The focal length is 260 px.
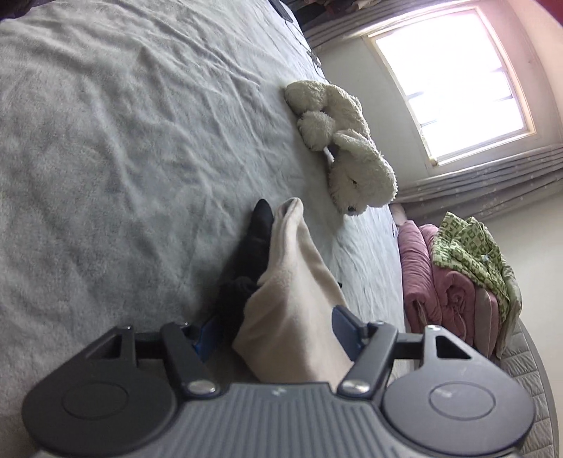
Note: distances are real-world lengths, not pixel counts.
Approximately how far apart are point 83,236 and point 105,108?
0.076 metres

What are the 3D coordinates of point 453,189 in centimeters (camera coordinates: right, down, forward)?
(157.5, -52.1, 193.4)

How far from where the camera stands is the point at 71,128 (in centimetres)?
8.8

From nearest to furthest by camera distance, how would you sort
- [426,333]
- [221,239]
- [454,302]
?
[426,333] → [221,239] → [454,302]

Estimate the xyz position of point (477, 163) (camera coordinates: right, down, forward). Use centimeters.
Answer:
(189.0, -79.7, 186.2)

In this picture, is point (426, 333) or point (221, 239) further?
point (221, 239)

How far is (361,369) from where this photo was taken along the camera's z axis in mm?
68

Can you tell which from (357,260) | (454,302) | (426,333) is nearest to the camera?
(426,333)

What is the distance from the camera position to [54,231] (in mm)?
78

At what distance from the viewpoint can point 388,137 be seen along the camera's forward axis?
2.099 metres

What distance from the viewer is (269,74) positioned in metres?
0.369

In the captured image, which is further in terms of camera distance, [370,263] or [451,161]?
[451,161]

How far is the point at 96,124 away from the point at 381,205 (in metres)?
0.450

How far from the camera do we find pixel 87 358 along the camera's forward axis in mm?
61

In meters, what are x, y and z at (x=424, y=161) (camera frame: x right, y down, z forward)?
(1.367, -0.806, 2.078)

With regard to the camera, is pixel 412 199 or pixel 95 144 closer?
pixel 95 144

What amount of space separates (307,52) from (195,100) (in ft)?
3.756

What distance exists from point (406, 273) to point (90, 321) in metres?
1.095

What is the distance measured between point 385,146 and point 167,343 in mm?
2495

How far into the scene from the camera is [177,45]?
0.583 feet

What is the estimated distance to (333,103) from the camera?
44.6cm

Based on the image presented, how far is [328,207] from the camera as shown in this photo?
0.404 m

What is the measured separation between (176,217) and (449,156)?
2707mm
